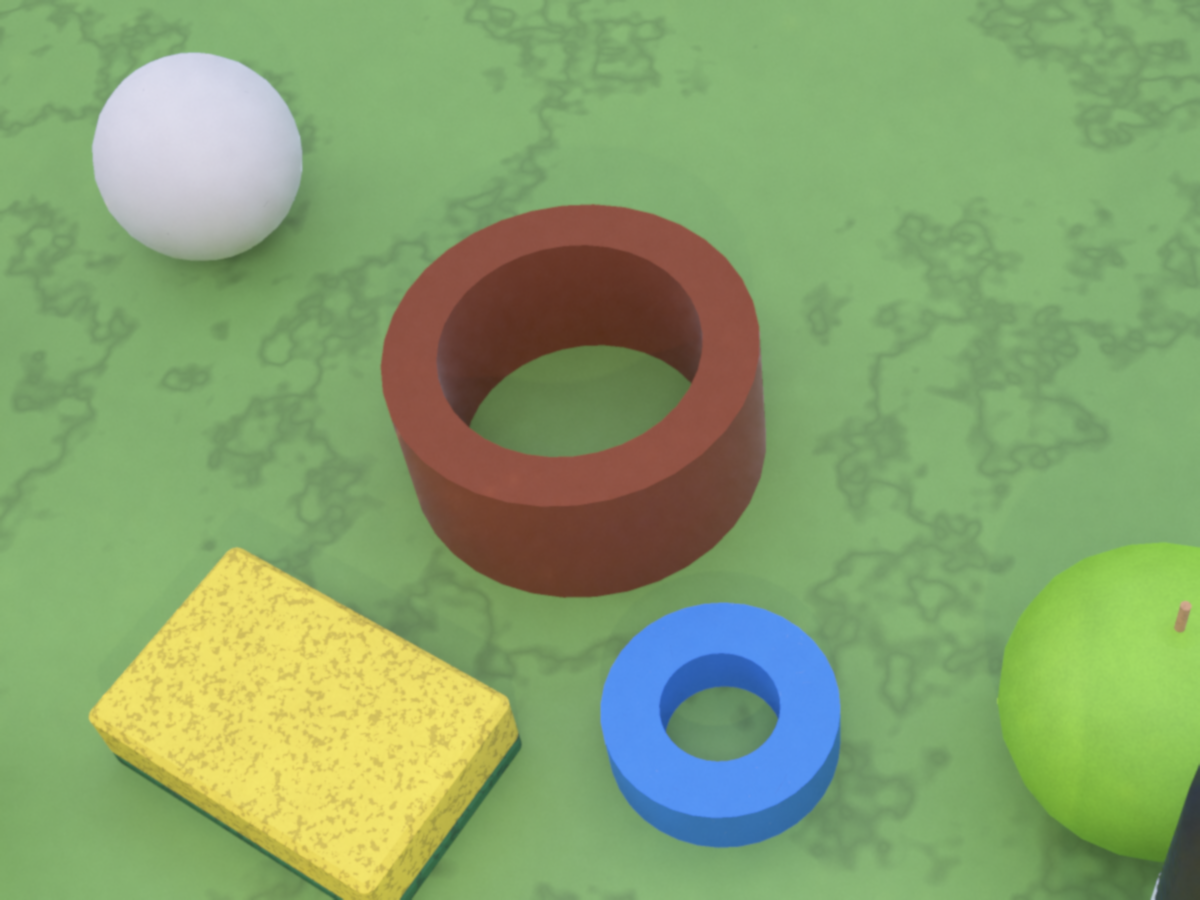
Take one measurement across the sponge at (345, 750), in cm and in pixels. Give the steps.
Physical size ≈ 10.0 cm
Endpoints: (159, 631), (464, 826)
Size in pixels = √((464 - 159)² + (826 - 631)²) = 362 px
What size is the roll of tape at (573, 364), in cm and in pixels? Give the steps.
Physical size ≈ 11.8 cm
Endpoints: (523, 213), (646, 584)
Size in pixels = √((646 - 523)² + (584 - 213)²) = 391 px
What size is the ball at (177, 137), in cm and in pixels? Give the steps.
Physical size ≈ 6.5 cm
Endpoints: (122, 82), (271, 231)
Size in pixels = √((271 - 122)² + (231 - 82)²) = 211 px
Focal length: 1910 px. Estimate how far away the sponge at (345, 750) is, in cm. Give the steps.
Distance from the camera = focal length × physical size / size in pixels = 1910 × 10.0 / 362 = 52.8 cm
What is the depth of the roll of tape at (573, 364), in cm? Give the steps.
Distance from the camera = focal length × physical size / size in pixels = 1910 × 11.8 / 391 = 57.6 cm
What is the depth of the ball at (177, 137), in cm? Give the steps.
Distance from the camera = focal length × physical size / size in pixels = 1910 × 6.5 / 211 = 58.8 cm
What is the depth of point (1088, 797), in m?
0.45
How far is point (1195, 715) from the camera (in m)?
0.43
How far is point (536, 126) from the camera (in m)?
0.66
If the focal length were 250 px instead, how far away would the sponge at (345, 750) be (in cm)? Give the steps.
Distance from the camera = focal length × physical size / size in pixels = 250 × 10.0 / 362 = 6.9 cm
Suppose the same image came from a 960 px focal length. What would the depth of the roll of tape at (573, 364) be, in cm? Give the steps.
Distance from the camera = focal length × physical size / size in pixels = 960 × 11.8 / 391 = 29.0 cm
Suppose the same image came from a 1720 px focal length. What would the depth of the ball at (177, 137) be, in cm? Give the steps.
Distance from the camera = focal length × physical size / size in pixels = 1720 × 6.5 / 211 = 53.0 cm
